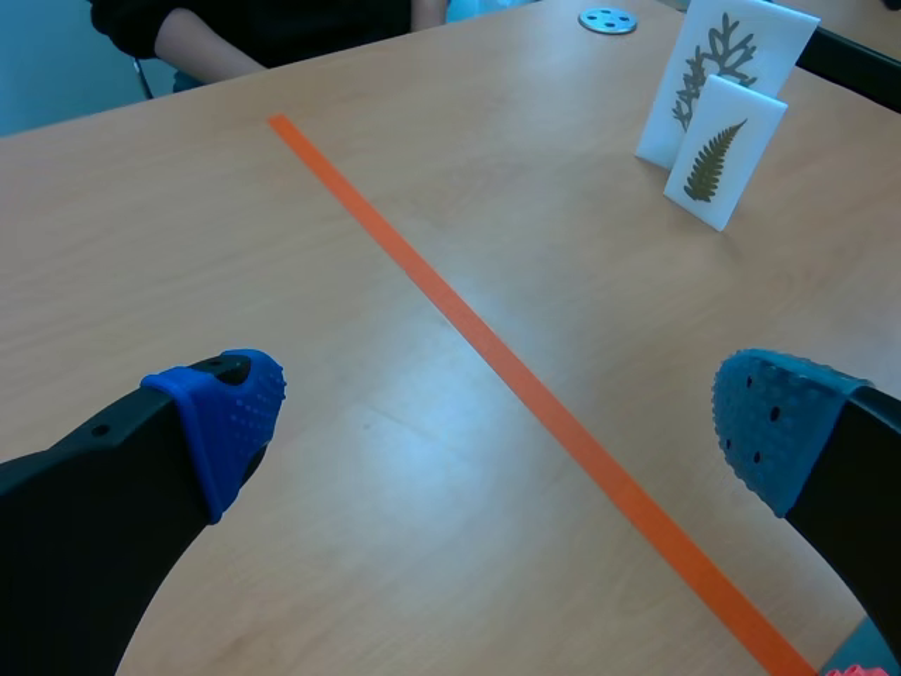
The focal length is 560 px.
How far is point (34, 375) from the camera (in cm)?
34.4
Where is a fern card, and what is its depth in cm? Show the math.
Location: (718, 148)
Endpoints: (693, 212), (748, 89)
Size in the image = sqrt((748 - 693)**2 + (212 - 89)**2) = 135 px
True size ~ 10.2 cm
Depth = focal length * true size / size in the image = 560 * 10.2 / 135 = 42.3 cm
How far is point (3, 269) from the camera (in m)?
0.395
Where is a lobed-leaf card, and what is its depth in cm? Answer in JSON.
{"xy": [725, 55], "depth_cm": 43.6}
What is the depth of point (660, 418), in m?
0.348
